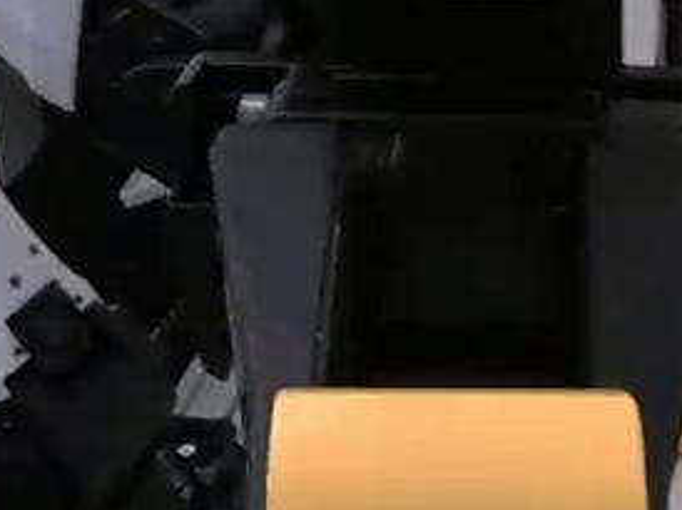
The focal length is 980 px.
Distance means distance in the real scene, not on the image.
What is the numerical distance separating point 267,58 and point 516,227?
0.053 m

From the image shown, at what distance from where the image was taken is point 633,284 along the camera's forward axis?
0.123 meters

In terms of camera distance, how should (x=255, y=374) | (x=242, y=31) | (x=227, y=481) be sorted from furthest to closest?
(x=227, y=481) > (x=242, y=31) > (x=255, y=374)

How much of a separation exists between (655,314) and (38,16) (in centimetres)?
20.6

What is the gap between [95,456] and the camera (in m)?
0.441

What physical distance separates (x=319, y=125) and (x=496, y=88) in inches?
1.15

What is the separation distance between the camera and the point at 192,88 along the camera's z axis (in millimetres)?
164

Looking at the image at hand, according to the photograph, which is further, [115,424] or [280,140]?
[115,424]

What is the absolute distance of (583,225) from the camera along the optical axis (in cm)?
13.2

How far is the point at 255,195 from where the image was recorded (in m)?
0.134

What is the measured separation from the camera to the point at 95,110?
0.276 meters

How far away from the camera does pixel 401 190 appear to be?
149mm

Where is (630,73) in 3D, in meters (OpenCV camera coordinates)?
(0.048, -0.030, 0.157)

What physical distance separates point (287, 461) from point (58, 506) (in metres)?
0.391

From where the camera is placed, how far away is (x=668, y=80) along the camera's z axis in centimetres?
15.6

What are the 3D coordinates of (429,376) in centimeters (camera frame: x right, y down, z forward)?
(1.4, 1.9, 15.3)

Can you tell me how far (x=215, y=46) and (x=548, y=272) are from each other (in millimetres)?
129

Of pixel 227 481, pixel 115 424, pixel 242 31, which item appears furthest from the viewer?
pixel 227 481

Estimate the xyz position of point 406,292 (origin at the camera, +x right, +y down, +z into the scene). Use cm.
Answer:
(1.0, 0.6, 15.2)

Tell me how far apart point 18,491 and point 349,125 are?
0.350 meters

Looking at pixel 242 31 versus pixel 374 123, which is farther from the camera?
pixel 242 31

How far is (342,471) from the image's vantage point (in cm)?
8.0
